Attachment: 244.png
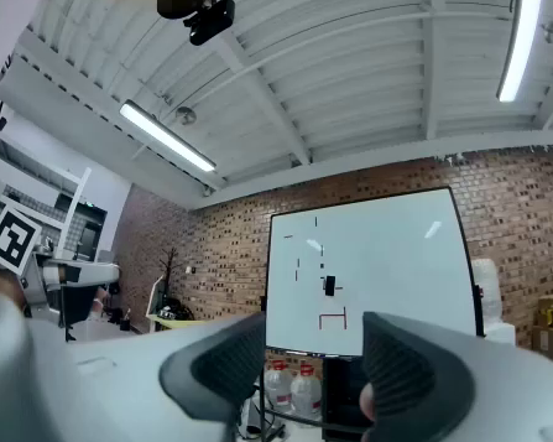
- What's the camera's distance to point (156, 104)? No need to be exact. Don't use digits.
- One hundred eighty centimetres
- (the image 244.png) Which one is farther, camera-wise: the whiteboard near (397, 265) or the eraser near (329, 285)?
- The eraser
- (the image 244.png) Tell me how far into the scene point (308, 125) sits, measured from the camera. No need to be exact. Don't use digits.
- Two hundred one centimetres
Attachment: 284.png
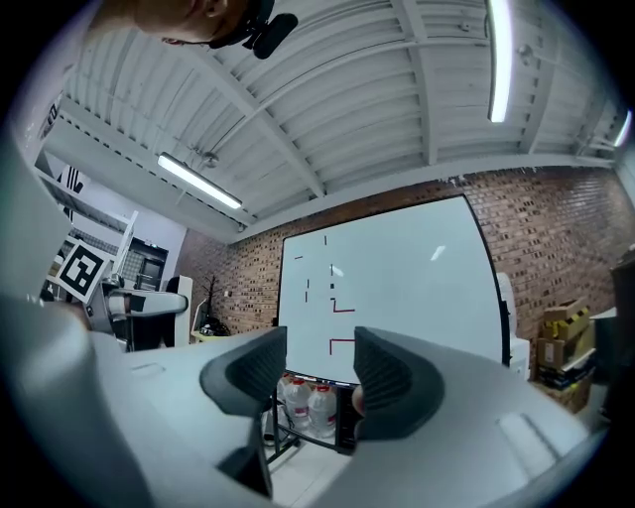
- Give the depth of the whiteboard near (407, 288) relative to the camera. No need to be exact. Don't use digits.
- Sixty-two centimetres
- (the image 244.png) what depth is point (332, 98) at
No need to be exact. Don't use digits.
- One hundred sixty-four centimetres
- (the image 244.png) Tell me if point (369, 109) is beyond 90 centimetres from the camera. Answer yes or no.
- Yes
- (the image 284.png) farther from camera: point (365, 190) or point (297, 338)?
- Point (365, 190)
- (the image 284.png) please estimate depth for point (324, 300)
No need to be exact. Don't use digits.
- Eighty centimetres
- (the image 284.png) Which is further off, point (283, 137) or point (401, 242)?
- Point (283, 137)
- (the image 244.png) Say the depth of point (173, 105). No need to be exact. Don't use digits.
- One hundred eighty-three centimetres
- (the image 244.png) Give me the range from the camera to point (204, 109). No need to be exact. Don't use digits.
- One hundred eighty-nine centimetres
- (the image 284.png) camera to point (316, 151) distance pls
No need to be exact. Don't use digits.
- One hundred sixty-four centimetres
